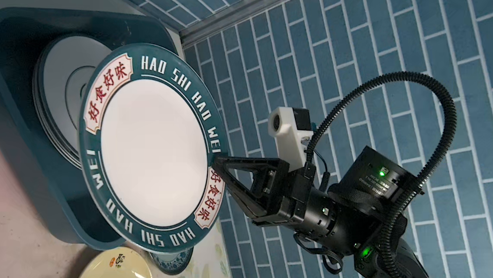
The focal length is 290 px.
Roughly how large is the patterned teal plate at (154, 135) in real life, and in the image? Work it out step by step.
Actual size ≈ 16.9 cm
Edges: (148, 250), (157, 46)
Size in pixels = √((157 − 148)² + (250 − 46)²) = 204 px
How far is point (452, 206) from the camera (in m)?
0.59
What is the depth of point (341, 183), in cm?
34.1
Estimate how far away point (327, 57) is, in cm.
66.4
